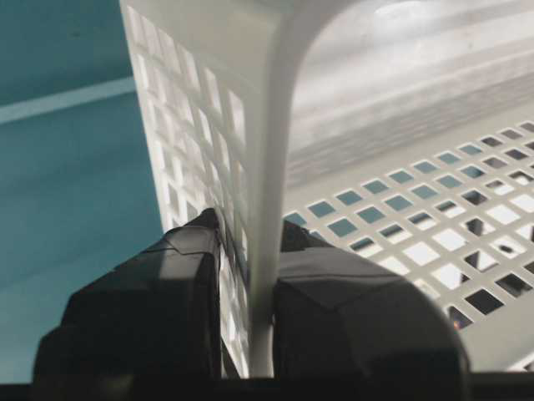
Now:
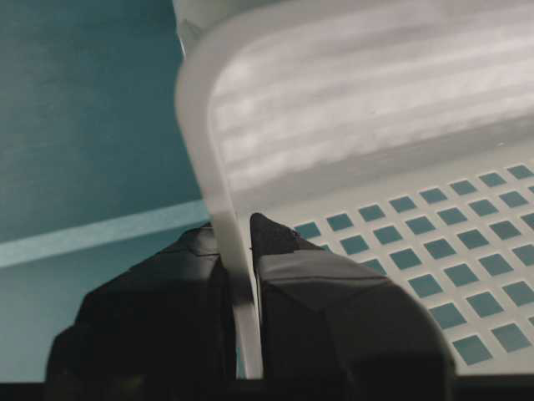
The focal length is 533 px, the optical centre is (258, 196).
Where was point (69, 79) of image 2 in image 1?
out of view
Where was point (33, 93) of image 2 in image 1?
out of view
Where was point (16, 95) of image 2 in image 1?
out of view
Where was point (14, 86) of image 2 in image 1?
out of view
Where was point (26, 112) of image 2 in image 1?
out of view
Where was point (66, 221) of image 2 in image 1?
out of view
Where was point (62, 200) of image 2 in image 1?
out of view
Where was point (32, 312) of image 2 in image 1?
out of view
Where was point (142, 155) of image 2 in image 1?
out of view
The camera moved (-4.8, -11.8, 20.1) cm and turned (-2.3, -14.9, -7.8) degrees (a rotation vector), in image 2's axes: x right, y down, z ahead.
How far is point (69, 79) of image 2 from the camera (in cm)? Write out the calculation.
Match in image 1: out of view, so can't triangulate
Depth: about 23.2 cm
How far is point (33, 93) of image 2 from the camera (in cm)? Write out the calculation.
Match in image 1: out of view, so can't triangulate
Depth: about 23.0 cm
